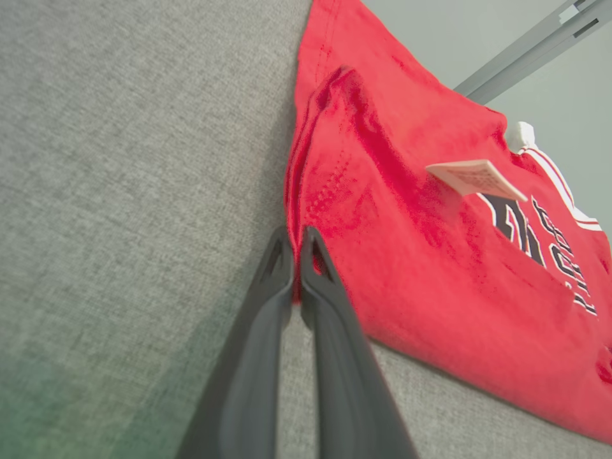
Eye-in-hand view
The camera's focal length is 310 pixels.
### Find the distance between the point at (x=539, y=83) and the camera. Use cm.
Approximately 56.4 cm.

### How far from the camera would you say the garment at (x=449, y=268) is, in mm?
Approximately 148 mm.

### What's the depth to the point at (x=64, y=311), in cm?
Approximately 6.9 cm.

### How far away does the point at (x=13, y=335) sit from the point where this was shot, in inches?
Approximately 2.5 in.

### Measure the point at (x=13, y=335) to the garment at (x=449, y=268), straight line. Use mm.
Approximately 156 mm.

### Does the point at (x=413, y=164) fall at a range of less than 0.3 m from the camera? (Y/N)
Y.

